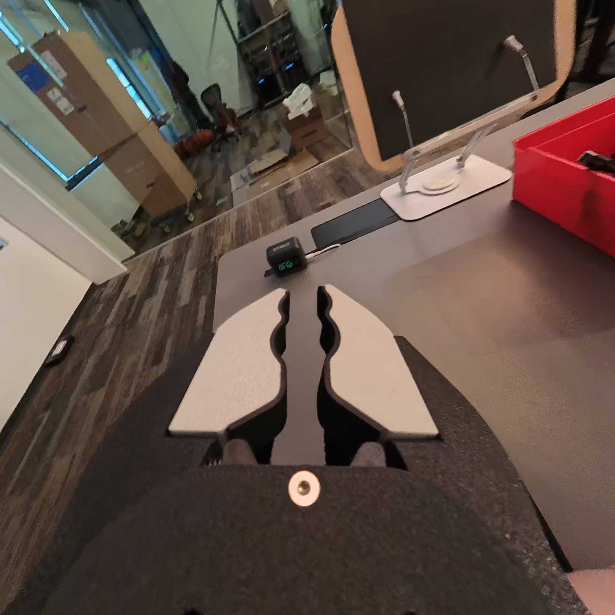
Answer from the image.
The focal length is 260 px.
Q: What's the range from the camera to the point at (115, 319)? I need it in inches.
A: 90.3
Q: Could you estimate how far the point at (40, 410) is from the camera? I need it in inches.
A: 73.0
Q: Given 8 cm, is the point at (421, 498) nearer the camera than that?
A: yes
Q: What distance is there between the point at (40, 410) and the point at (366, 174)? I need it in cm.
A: 310.3
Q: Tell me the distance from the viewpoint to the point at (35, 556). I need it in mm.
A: 1167
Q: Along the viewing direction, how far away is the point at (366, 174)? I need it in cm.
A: 224.0
